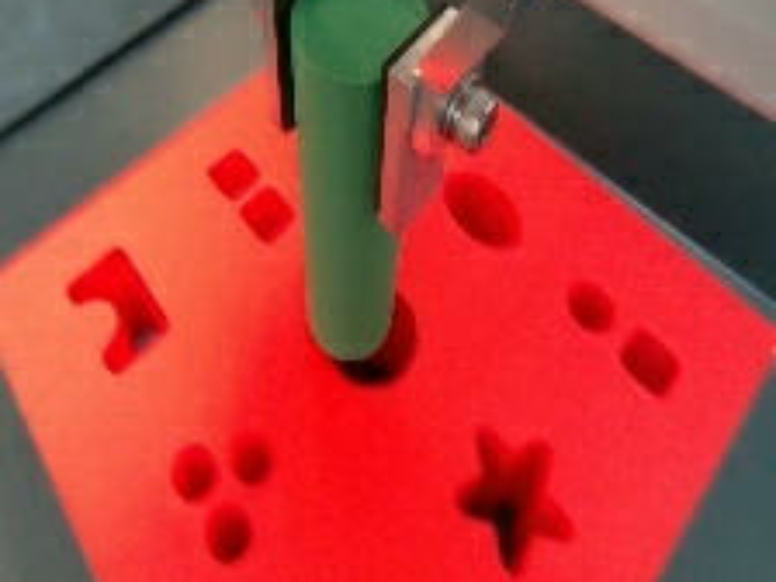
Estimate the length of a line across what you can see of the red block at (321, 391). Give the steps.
Real span ≈ 27.0 cm
Edge pixels: (15, 391), (753, 391)
Apparent span = 753 - 15 = 738 px
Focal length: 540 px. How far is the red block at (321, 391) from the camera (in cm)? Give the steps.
Distance = focal length × real span / apparent span = 540 × 27.0 / 738 = 19.8 cm
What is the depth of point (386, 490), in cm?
18.0
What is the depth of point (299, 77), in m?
0.124
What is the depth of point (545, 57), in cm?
31.4
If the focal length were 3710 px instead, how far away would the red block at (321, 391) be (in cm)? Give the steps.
Distance = focal length × real span / apparent span = 3710 × 27.0 / 738 = 135.7 cm
